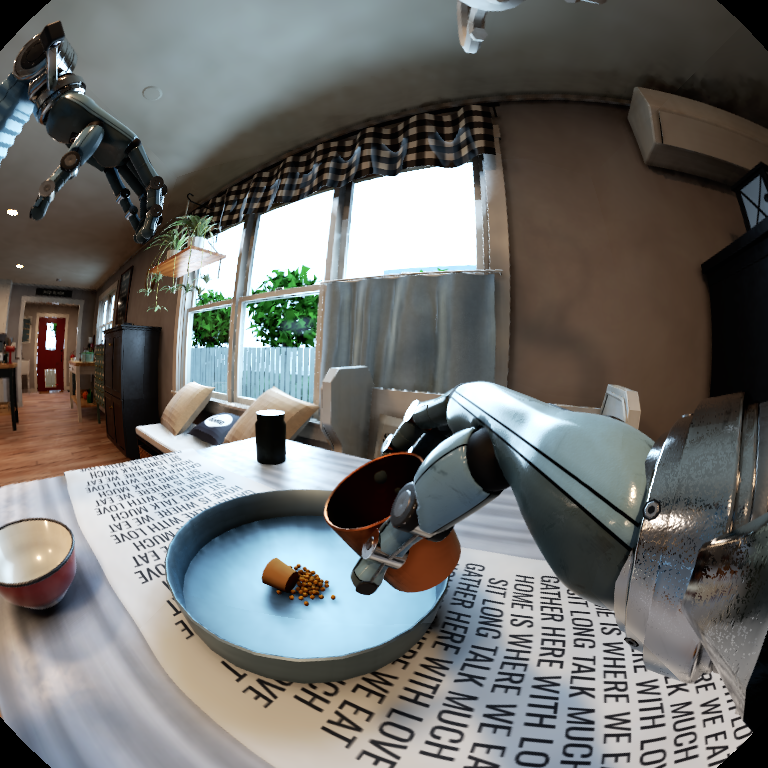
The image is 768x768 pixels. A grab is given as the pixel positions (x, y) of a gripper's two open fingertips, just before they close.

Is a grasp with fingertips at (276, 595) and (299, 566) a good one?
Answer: Yes

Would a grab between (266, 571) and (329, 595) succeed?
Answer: Yes

